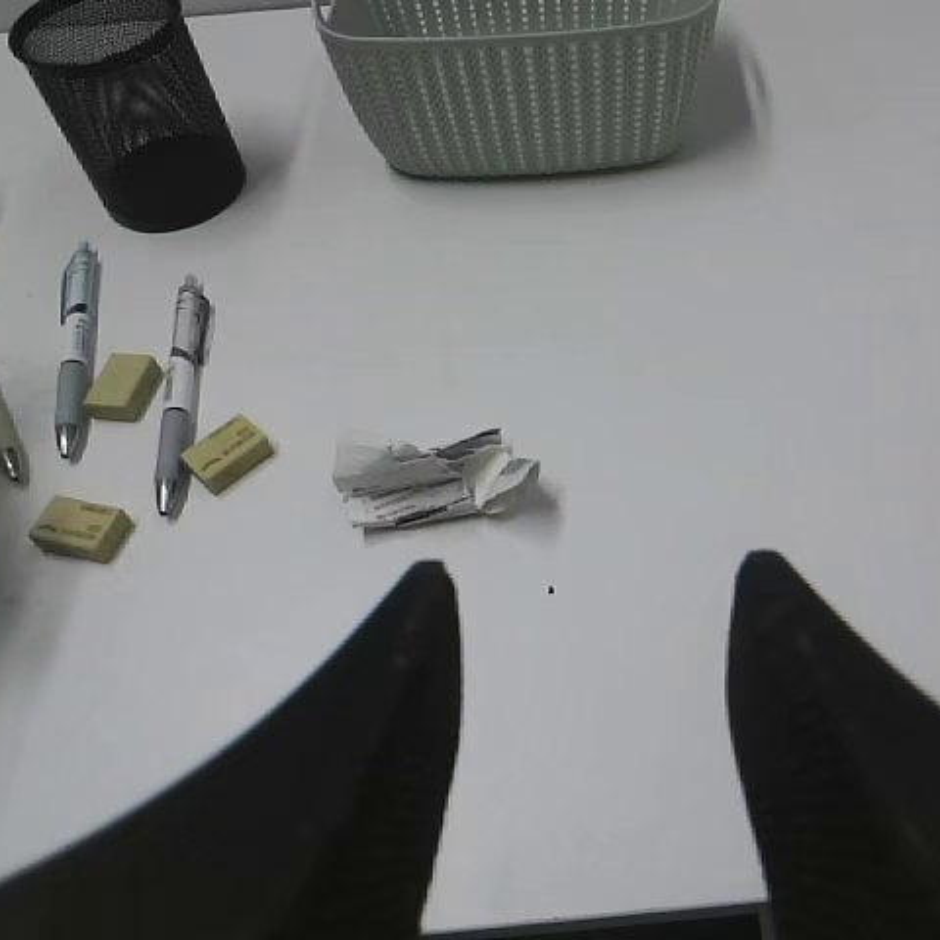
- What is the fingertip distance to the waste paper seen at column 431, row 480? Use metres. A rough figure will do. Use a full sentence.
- From the fingertips, the distance to the waste paper seen at column 431, row 480 comes to 0.28 m.
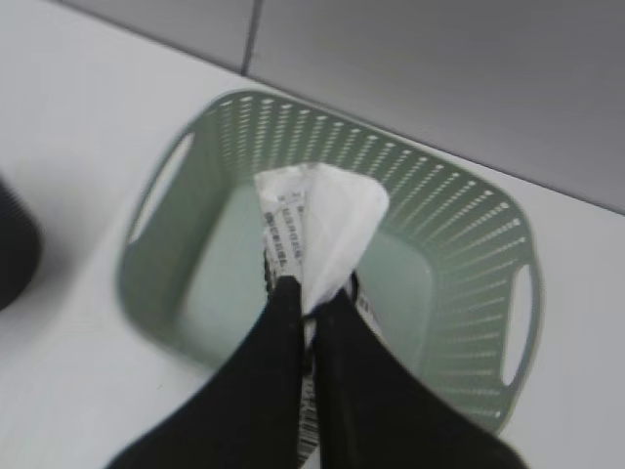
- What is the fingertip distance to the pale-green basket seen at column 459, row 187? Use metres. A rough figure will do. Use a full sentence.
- From the fingertips, the distance to the pale-green basket seen at column 459, row 187 comes to 0.19 m.
